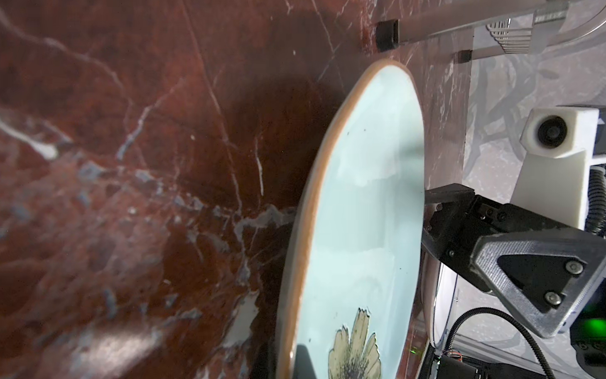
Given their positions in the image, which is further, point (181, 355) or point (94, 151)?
point (181, 355)

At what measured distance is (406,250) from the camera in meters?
0.214

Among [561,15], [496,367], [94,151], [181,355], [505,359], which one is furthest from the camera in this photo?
[505,359]

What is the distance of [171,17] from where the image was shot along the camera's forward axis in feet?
0.239

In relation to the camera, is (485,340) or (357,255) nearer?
(357,255)

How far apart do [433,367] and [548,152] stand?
370 millimetres

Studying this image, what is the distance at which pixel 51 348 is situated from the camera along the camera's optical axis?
57 millimetres

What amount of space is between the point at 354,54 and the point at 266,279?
118mm

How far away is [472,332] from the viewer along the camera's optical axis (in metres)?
0.750

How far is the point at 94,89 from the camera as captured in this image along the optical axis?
0.060 meters

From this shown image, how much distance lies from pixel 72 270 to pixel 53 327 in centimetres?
1.2

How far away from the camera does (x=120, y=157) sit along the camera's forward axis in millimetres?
65

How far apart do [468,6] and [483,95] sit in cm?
49.4

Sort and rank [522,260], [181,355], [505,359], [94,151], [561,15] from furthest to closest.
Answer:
[505,359]
[522,260]
[561,15]
[181,355]
[94,151]

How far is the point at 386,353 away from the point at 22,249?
214mm

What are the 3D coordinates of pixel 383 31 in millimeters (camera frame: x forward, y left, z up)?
(174, -48, 88)

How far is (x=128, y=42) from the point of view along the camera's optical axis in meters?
0.065

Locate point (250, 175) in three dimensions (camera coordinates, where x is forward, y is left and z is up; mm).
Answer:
(101, 19, 4)

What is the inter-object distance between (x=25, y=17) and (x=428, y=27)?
0.566 feet

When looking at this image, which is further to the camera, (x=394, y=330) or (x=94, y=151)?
(x=394, y=330)

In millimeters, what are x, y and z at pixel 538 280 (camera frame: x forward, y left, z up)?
(183, -150, -55)

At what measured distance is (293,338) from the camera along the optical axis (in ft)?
0.248

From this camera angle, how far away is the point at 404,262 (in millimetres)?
215
